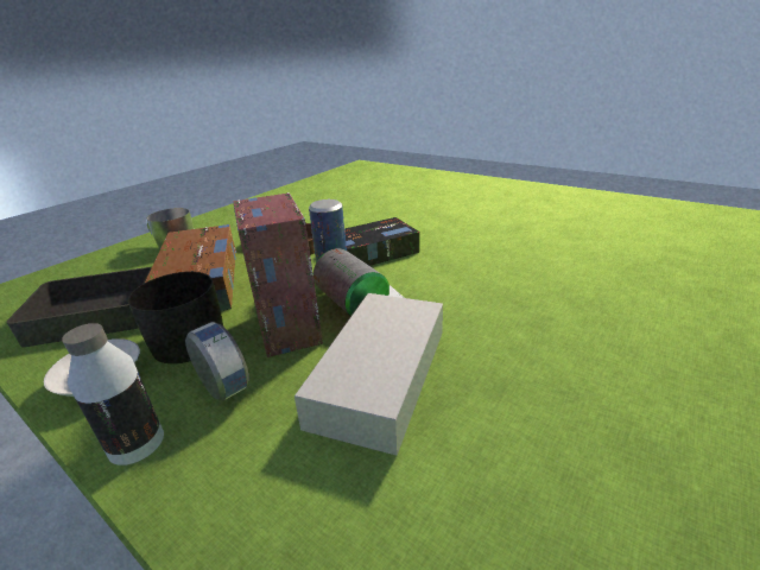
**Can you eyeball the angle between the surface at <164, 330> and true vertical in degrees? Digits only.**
1

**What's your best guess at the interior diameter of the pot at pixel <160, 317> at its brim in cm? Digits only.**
10

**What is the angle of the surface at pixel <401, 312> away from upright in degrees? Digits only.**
90

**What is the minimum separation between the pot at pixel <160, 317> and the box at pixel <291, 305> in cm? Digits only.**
5

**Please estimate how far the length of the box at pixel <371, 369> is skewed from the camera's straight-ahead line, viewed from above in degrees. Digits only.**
21

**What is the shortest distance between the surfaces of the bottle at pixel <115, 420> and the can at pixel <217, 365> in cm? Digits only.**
6

